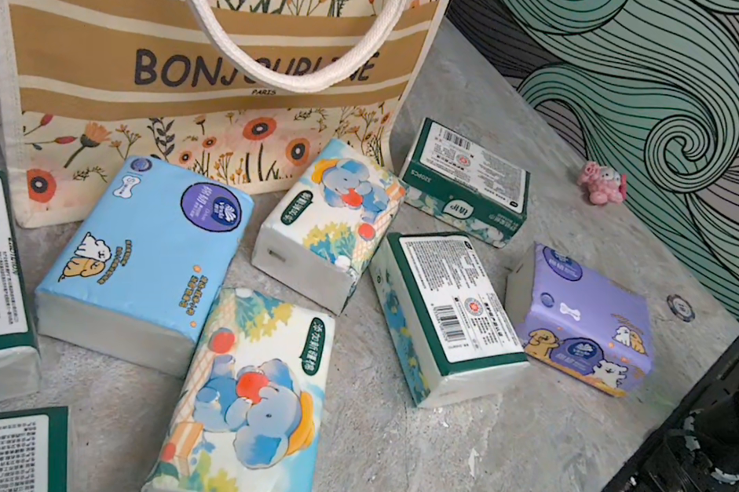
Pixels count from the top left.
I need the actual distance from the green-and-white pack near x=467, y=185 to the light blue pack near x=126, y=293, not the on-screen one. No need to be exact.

approximately 14 inches

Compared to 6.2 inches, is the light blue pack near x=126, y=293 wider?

nope

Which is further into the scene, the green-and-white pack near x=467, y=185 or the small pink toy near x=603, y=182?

the small pink toy

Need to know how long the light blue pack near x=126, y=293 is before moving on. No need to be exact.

approximately 5 inches

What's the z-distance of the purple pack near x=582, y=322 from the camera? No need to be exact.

approximately 20 inches

